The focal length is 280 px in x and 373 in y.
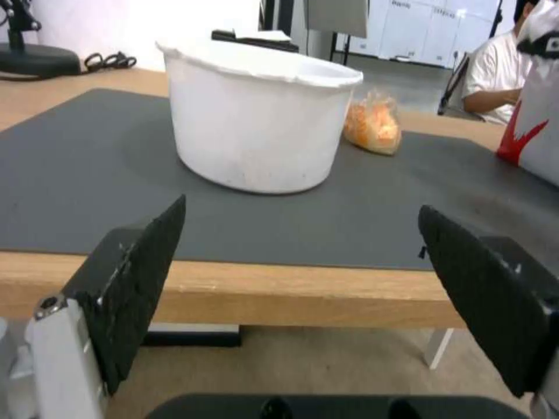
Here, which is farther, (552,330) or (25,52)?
(25,52)

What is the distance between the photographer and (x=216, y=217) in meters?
0.257

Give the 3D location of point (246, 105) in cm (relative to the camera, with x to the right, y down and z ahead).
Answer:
(-2.9, -6.9, 24.9)

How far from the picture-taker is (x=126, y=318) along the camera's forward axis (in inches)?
3.20

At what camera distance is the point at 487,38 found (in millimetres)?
2767

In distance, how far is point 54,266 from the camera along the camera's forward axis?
189 millimetres

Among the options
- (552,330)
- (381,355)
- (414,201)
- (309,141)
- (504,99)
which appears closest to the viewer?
(552,330)

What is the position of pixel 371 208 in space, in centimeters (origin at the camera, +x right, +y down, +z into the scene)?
(10.4, -0.2, 31.7)

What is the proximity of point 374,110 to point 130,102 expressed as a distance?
1.322 feet

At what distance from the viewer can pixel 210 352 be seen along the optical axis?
1.094 metres

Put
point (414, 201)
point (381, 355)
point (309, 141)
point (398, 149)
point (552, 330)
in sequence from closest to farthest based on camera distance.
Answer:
point (552, 330)
point (309, 141)
point (414, 201)
point (398, 149)
point (381, 355)

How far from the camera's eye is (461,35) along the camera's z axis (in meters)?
2.745

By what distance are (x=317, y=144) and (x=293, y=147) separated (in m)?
0.029

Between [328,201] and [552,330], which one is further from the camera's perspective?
[328,201]

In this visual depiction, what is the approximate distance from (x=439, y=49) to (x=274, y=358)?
2820mm

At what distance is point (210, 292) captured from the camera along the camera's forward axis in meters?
0.194

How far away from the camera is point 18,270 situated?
18.2 cm

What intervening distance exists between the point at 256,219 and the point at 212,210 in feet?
0.138

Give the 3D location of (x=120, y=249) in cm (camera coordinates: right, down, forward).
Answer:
(-4.9, 0.9, 8.6)

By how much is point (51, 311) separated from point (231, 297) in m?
0.133

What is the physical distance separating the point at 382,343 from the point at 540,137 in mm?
944

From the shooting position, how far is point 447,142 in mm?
595

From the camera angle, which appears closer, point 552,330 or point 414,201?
point 552,330
